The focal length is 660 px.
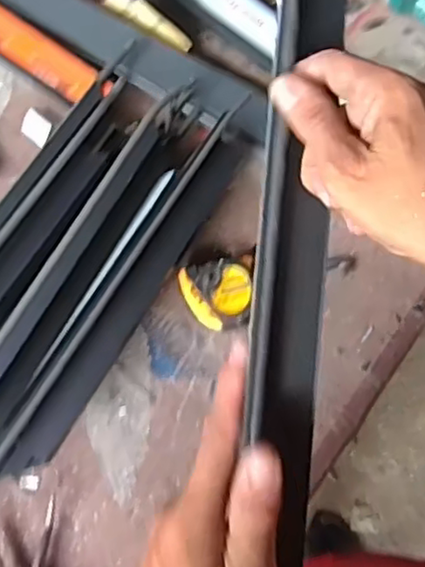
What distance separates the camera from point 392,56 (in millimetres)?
735

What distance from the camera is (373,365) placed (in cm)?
65.2

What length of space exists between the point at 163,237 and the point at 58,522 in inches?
10.38

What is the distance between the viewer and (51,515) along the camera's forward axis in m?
0.635

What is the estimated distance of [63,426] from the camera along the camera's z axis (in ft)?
2.115

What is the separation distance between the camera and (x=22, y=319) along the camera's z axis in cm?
62.8

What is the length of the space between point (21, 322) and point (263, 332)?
34.3cm

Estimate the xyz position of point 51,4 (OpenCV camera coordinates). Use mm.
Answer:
(-190, -327, 745)

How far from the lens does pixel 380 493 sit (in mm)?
1254

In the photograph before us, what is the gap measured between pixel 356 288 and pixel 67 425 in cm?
29.8

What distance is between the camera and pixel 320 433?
648 mm

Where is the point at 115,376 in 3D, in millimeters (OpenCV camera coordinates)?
(-89, 83, 668)

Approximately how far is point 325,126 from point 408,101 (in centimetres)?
4.3

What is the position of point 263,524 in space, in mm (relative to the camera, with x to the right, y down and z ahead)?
(26, 110, 335)

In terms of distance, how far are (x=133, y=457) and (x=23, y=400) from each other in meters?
0.112

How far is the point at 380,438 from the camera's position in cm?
127.4

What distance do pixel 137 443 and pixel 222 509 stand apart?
0.317m

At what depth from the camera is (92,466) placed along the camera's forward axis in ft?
2.139
